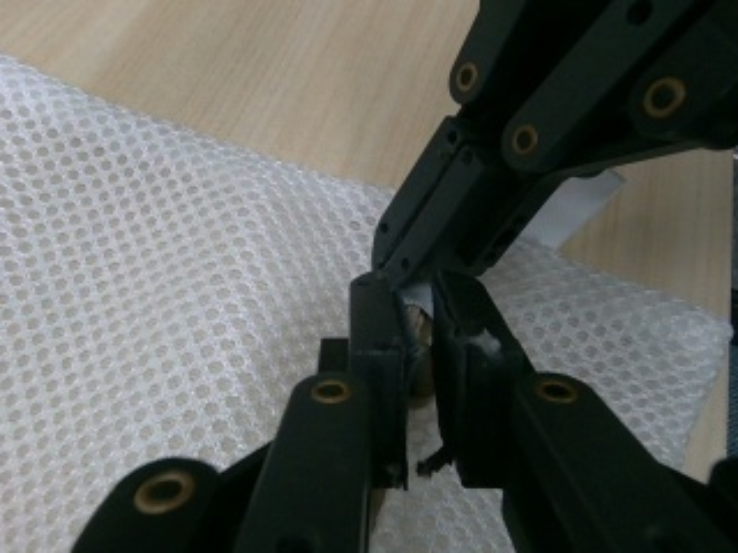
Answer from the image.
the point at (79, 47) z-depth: 5.9 inches
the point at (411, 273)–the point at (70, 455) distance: 3.2 inches
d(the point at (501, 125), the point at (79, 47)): 5.1 inches
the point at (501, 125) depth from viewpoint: 4.0 inches
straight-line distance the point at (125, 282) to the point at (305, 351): 1.9 inches
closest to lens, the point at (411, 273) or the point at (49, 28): the point at (411, 273)
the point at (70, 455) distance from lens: 4.2 inches
